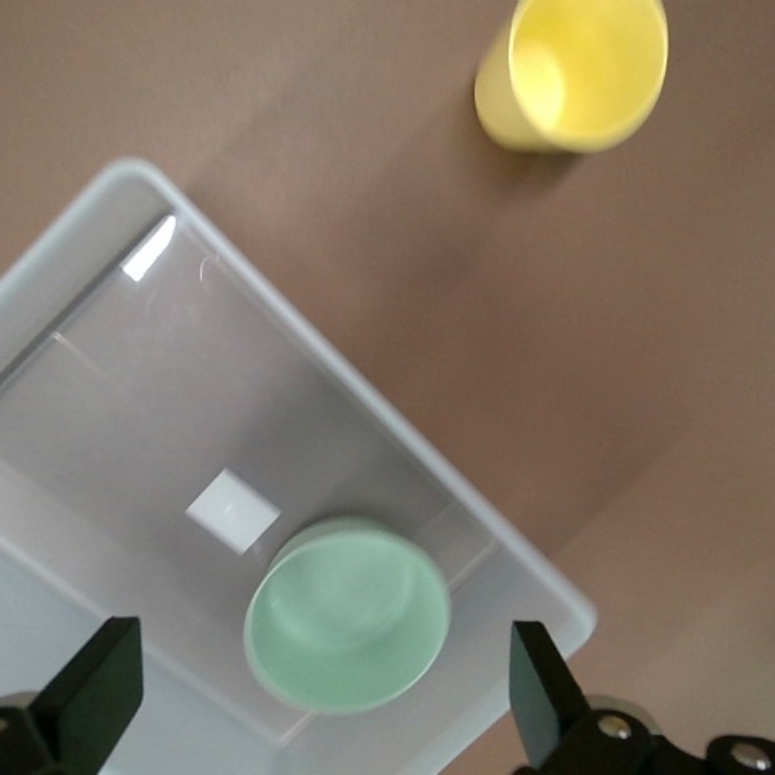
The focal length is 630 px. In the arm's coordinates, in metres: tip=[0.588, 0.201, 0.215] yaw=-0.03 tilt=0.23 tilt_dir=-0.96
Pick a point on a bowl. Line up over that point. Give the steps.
Bowl: pixel (349, 614)
Spot straight below the gripper: (298, 400)
Offset right in the image ≈ 0.026 m
Offset up in the image ≈ -0.149 m
Image right, in the arm's axes = (cos(yaw), sin(yaw)) = (cos(-0.03), sin(-0.03)) = (1.000, -0.030)
Image up, in the arm's axes = (-sin(yaw), cos(yaw)) = (0.030, 1.000)
Move = offset right × image right + offset up × image up = 0.026 × (1.000, -0.030) + (-0.149) × (0.030, 1.000) = (0.022, -0.150) m
Goal = tip + move = (0.588, 0.201) + (0.022, -0.150) = (0.610, 0.051) m
Length of the move = √(0.022² + (-0.150)²) = 0.152 m
Lined up before the move (within 0.02 m)? 0.152 ≥ 0.02, so no
